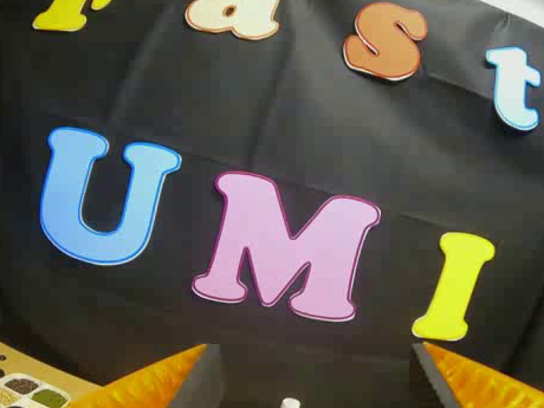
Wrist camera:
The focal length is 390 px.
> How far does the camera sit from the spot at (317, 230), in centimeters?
~79.5cm
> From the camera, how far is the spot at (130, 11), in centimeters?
~81.7cm
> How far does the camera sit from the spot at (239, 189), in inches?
~31.3in
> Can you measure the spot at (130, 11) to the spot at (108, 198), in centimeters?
~53.2cm
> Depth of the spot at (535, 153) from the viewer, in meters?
~0.813m
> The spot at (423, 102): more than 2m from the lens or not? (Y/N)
N
